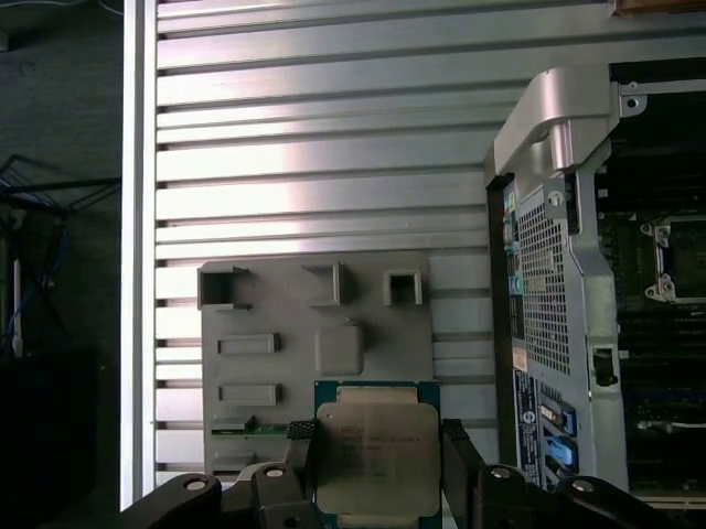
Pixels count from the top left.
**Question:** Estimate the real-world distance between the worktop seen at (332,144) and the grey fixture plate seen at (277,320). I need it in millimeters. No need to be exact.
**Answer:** 179mm

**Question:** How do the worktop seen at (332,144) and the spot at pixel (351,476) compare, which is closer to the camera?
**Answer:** the spot at pixel (351,476)

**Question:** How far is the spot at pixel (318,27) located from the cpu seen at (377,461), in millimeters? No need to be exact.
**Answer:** 429mm

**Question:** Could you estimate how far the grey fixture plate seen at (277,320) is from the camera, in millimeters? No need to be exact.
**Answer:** 415mm

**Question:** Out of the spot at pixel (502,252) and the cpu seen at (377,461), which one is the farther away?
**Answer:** the spot at pixel (502,252)

